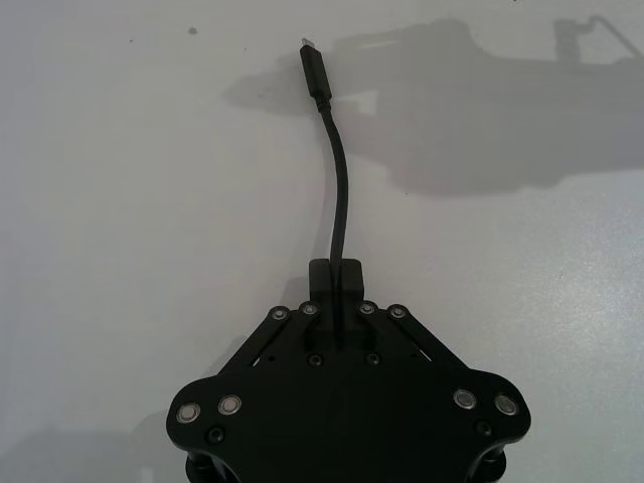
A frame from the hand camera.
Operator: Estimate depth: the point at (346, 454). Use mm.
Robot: 85 mm
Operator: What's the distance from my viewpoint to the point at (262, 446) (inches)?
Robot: 3 in
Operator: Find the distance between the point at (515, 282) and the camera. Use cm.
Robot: 17 cm
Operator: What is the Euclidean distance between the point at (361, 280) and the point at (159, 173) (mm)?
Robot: 115 mm
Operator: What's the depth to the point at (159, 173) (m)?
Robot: 0.20 m
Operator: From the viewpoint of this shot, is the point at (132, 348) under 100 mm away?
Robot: nope
